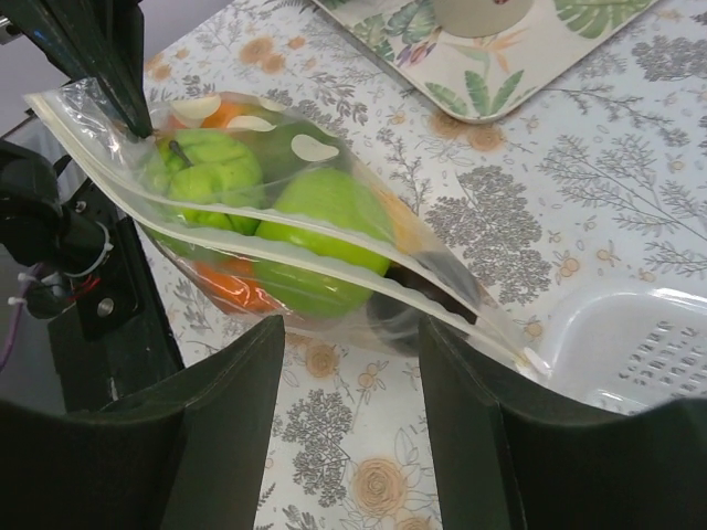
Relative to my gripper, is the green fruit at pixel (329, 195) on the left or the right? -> left
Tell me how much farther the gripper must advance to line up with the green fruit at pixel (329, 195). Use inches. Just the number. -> 3.3
